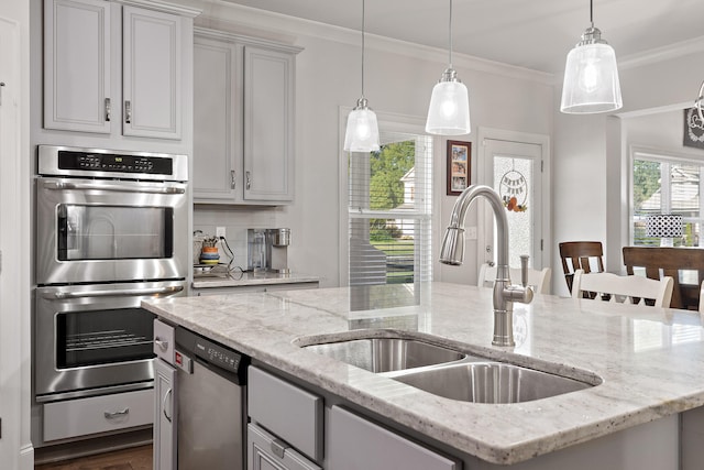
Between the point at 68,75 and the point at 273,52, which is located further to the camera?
the point at 273,52

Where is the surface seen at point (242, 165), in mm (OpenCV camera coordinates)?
(-690, -437, 3623)

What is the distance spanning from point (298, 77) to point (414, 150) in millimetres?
1167

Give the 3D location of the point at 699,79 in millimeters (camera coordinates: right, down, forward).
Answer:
(2738, -1224, 4535)

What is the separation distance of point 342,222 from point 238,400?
2872 millimetres

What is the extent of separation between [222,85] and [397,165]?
162cm

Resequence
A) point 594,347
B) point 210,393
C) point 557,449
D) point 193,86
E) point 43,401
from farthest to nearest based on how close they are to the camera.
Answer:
point 193,86 > point 43,401 > point 210,393 > point 594,347 > point 557,449

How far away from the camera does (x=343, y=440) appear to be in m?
1.11

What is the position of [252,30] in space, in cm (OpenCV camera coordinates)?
(-69, -143, 400)

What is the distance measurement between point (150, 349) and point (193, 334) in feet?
4.97

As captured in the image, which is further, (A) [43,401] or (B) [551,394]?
(A) [43,401]

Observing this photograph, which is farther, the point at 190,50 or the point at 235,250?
the point at 235,250

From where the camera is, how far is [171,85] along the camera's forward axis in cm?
323

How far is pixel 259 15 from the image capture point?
3.99m

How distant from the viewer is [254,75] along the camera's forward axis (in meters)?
3.67

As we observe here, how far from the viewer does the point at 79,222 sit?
296 cm

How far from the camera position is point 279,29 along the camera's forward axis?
4090 millimetres

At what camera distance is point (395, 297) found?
2.37 meters

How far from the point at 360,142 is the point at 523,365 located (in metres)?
1.42

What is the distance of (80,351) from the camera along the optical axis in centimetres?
297

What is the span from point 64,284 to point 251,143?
1.37 m

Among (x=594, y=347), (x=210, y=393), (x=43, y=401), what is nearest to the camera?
(x=594, y=347)

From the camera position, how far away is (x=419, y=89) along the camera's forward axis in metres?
4.77
